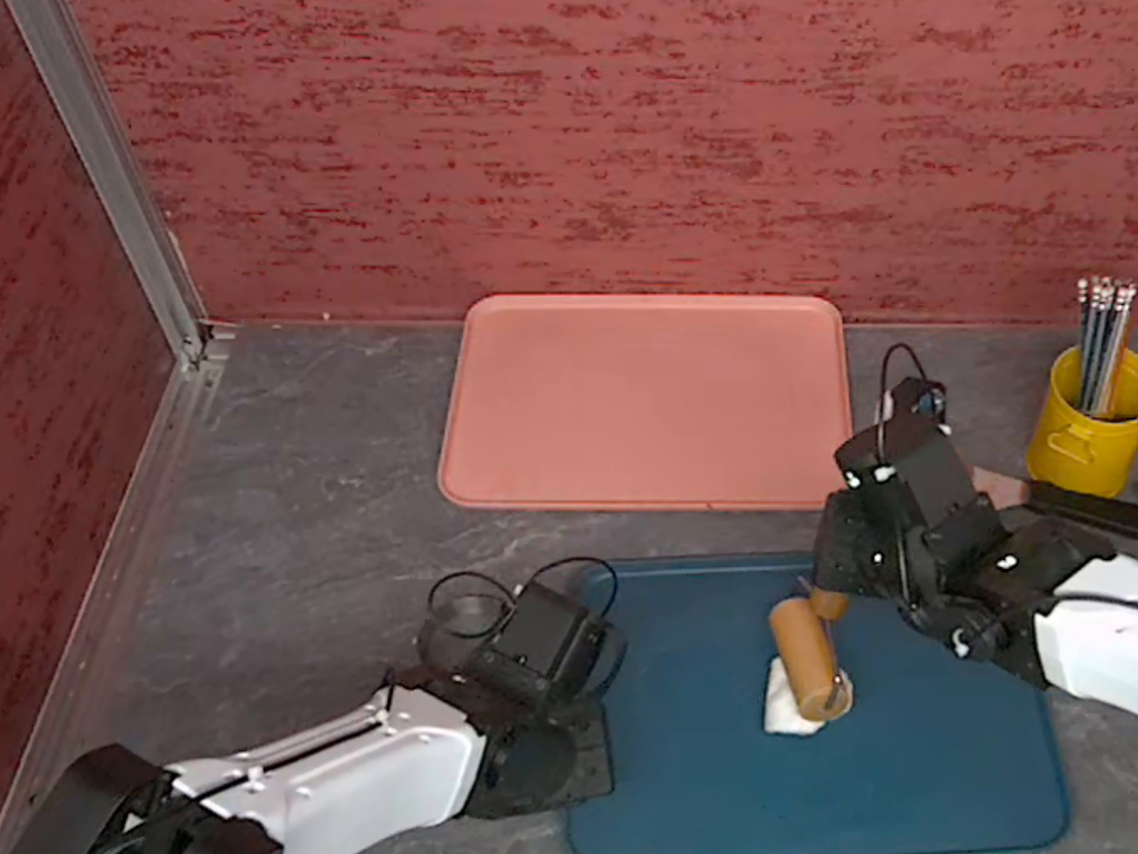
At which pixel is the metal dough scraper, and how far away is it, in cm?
(1058, 502), 107.8 cm
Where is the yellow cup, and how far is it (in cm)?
(1073, 448), 104.2 cm
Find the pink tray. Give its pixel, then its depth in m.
(578, 400), 1.176 m
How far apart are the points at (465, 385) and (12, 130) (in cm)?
42.7
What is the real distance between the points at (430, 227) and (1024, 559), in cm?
74.6
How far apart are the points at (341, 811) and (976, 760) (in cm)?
54.2
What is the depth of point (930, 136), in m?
1.093
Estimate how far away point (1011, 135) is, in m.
1.093
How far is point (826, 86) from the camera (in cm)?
105.0
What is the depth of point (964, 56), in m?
1.024
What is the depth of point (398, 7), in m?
0.989
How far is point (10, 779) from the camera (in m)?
0.977
